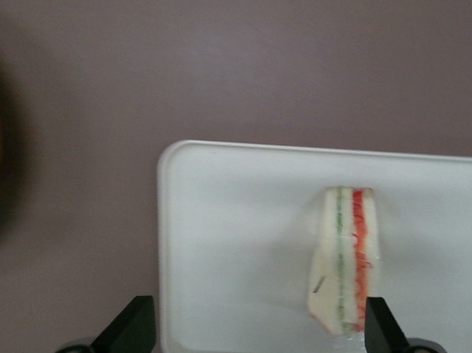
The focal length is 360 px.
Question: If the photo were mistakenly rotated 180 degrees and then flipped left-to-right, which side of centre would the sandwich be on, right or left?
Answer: right

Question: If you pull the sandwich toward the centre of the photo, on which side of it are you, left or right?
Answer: left

